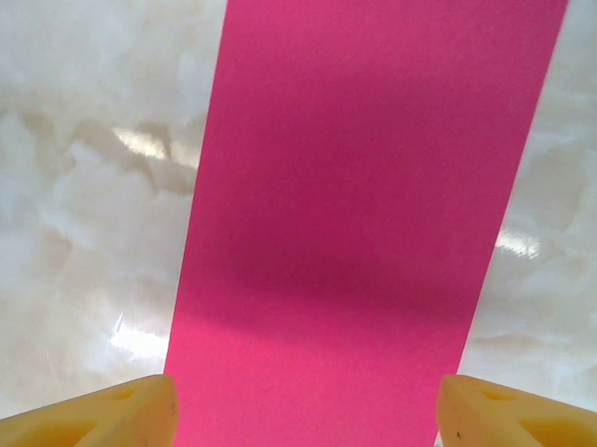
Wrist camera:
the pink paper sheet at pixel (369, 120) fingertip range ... 7.9 centimetres
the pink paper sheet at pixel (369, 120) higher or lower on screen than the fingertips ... higher
